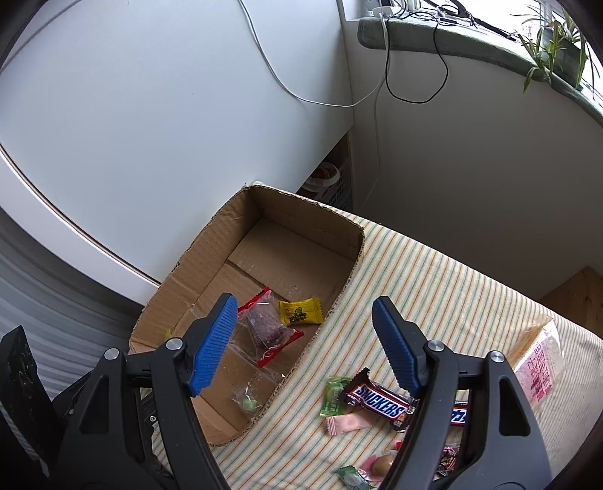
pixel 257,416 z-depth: 145 mm
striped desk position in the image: 433,279
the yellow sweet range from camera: 231 mm
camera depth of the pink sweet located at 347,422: 168 mm
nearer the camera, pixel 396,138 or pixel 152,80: Pixel 152,80
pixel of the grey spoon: Not visible
